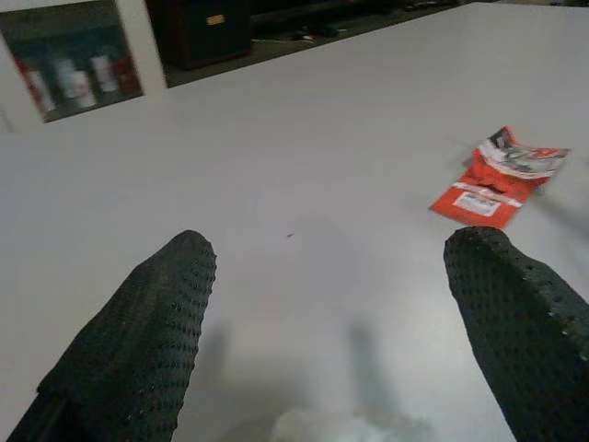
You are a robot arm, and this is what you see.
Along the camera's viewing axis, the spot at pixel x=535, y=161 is 0.327 m out.
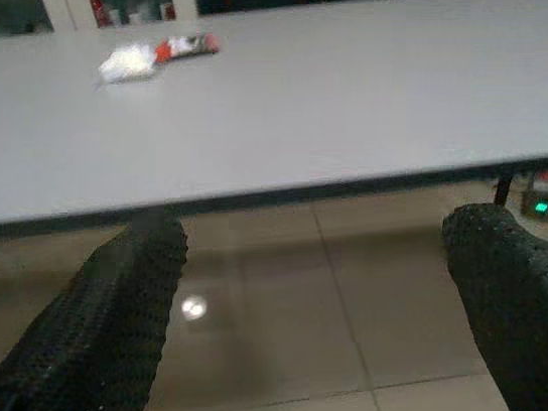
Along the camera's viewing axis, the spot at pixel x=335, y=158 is 0.309 m out.
